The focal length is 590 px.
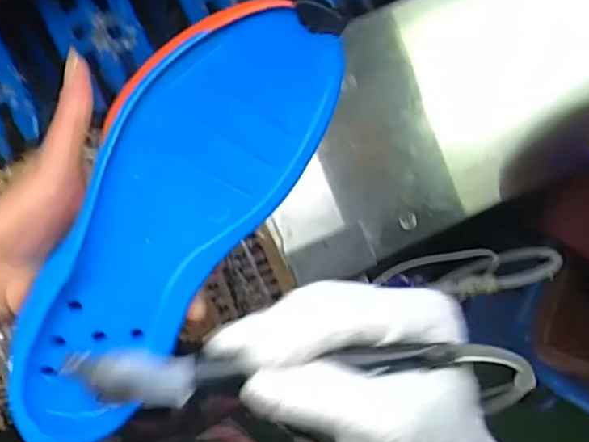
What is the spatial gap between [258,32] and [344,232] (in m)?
0.356

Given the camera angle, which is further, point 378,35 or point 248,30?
point 378,35

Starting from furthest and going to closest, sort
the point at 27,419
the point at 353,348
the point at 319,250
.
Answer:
the point at 319,250 > the point at 27,419 > the point at 353,348

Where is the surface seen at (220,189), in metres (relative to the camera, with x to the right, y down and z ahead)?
(-0.039, -0.016, 0.302)

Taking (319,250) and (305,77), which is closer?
(305,77)

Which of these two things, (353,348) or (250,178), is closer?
(353,348)

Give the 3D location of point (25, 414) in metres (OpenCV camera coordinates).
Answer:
(-0.134, 0.096, 0.275)

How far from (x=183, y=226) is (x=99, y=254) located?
0.147ft

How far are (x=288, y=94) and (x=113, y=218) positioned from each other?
107mm

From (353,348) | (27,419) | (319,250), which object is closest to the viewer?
(353,348)

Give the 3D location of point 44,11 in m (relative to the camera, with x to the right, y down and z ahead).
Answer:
(-0.260, -0.216, 0.614)

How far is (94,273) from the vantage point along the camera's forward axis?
291 millimetres

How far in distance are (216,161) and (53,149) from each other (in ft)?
0.263

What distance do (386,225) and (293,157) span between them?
33.9cm

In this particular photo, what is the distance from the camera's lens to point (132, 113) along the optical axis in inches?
11.10

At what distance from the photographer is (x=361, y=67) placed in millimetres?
648

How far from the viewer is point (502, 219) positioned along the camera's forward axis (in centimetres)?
98.3

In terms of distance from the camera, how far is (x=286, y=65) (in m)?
0.297

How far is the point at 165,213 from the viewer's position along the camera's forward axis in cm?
29.6

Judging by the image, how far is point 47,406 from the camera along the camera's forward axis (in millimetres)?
282

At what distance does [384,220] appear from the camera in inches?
24.78

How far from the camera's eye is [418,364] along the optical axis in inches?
10.10

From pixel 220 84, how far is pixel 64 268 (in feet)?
0.382
